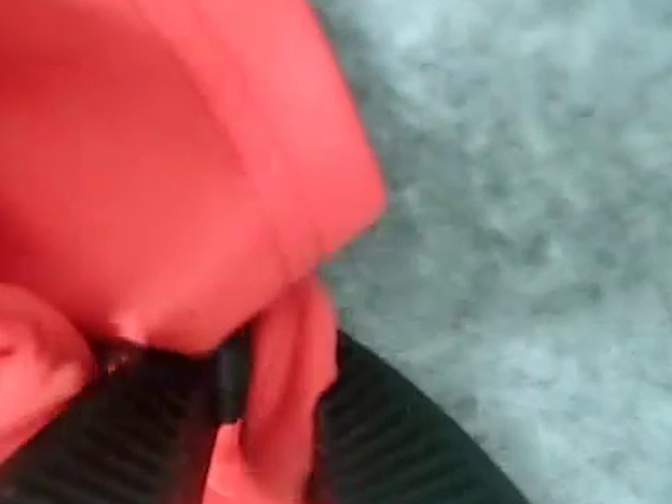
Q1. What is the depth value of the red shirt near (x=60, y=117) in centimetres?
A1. 9.6 centimeters

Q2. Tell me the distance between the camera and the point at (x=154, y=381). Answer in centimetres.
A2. 11.0 centimeters

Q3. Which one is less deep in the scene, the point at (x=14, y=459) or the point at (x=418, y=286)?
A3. the point at (x=14, y=459)

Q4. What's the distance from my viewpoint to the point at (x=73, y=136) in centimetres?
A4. 9.7 centimeters

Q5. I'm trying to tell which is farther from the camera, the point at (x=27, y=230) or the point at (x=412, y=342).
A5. the point at (x=412, y=342)

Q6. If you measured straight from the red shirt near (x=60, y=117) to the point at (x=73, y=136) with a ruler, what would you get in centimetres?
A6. 0.3 centimeters

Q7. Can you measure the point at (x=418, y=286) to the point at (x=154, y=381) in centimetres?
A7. 4.2 centimeters

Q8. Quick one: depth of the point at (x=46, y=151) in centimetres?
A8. 9.9 centimeters

